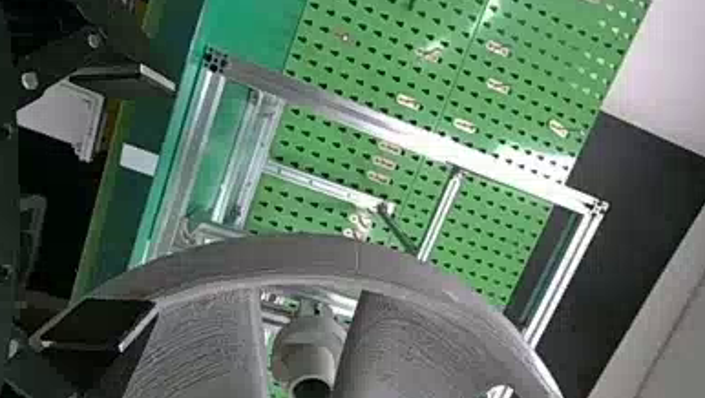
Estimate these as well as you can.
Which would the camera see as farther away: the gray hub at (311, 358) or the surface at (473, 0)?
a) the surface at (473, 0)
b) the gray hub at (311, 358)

a

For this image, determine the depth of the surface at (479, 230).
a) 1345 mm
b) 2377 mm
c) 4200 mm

a

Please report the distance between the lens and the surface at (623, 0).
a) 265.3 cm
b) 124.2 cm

b

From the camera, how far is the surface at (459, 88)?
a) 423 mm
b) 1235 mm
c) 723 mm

b

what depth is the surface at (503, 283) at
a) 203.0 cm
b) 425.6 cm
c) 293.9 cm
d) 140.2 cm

d

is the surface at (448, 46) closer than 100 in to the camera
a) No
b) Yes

b

